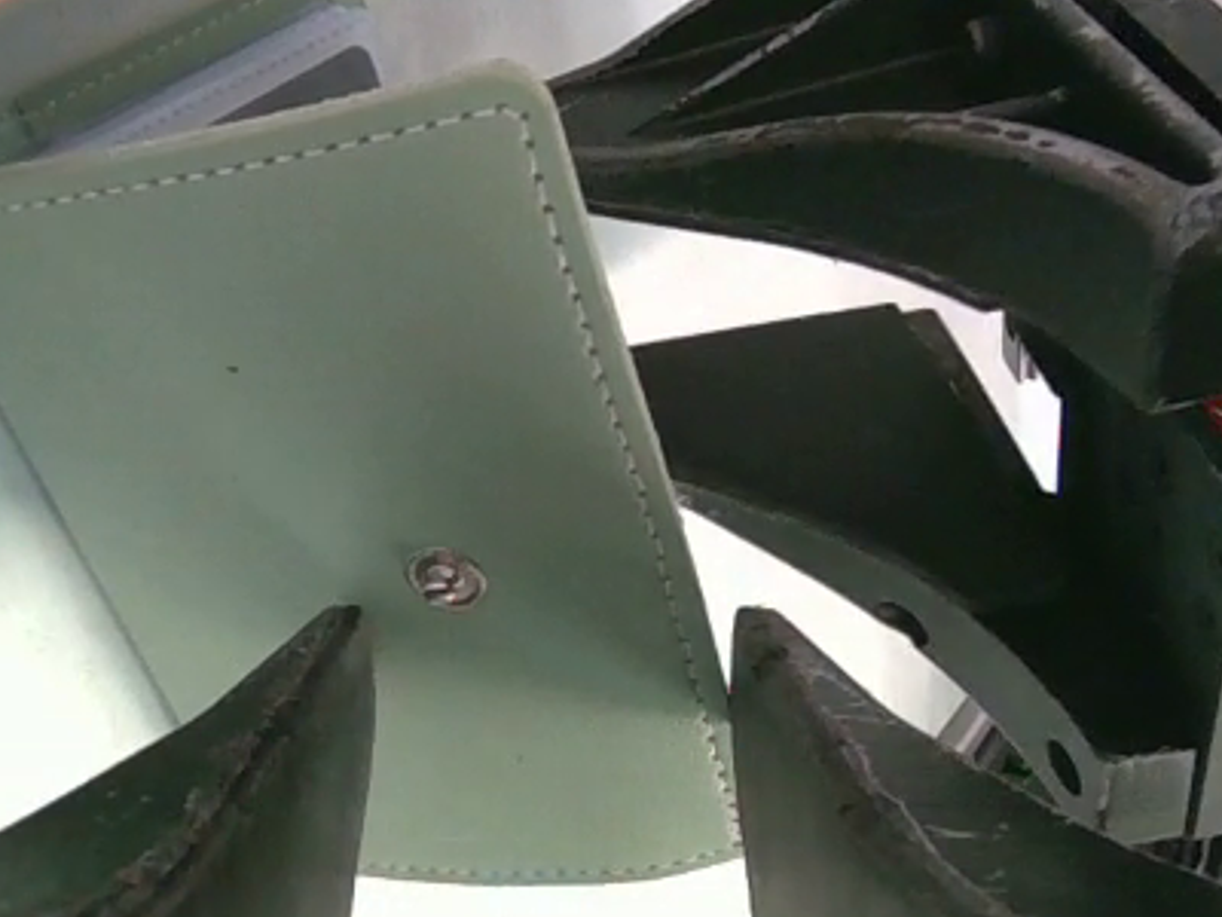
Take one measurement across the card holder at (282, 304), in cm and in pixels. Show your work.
Physical size: about 12.1 cm
Edge pixels: (163, 36), (585, 881)
Size in pixels = sqrt((585 - 163)^2 + (881 - 36)^2) = 945 px
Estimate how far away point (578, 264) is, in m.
0.118
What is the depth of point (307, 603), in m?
0.155
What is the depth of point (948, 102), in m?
0.169
